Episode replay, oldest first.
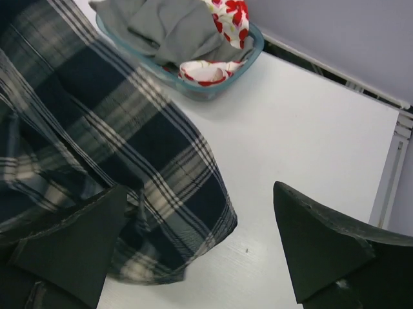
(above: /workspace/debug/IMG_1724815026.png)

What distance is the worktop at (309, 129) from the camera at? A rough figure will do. approximately 57 cm
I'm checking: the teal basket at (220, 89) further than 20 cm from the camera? yes
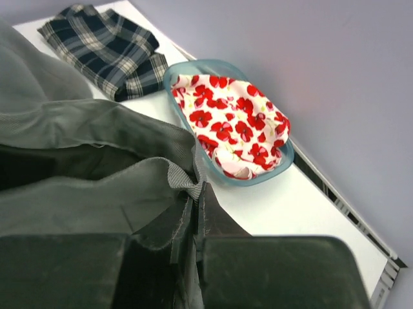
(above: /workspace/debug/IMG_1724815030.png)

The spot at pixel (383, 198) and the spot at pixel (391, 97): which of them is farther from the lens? the spot at pixel (383, 198)
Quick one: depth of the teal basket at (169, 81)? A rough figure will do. approximately 61 cm
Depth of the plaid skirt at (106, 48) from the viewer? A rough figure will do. approximately 66 cm
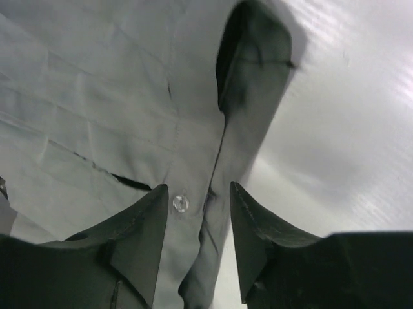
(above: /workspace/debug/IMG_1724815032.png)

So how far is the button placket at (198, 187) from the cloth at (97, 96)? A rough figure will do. approximately 14 cm
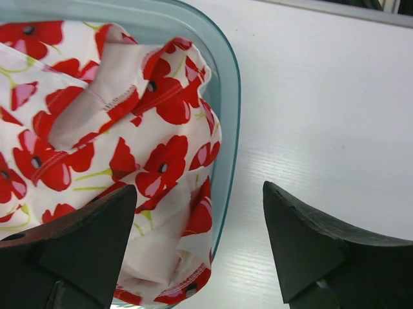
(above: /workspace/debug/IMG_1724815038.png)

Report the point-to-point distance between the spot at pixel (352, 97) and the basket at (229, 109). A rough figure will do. approximately 13 cm
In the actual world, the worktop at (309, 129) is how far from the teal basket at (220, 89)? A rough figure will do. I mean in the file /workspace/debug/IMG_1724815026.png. approximately 23 cm
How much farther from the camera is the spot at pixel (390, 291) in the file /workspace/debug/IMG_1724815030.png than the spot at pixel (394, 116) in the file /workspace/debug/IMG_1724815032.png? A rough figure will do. 48 cm
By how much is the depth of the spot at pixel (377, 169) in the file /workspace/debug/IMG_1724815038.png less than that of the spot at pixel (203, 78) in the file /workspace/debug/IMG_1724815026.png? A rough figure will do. 23 cm
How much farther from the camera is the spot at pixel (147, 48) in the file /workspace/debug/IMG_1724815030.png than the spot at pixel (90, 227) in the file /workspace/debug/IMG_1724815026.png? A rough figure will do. 56 cm
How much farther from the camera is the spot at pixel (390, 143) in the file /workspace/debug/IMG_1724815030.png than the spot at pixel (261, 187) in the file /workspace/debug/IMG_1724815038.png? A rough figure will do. 28 cm
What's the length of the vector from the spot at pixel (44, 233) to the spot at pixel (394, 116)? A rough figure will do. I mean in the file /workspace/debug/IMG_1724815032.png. approximately 48 cm
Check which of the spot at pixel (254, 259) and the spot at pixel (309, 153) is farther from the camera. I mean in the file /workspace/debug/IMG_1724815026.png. the spot at pixel (309, 153)
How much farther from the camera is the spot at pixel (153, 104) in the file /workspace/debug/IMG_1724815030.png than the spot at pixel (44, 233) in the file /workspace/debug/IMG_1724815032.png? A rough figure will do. 26 cm
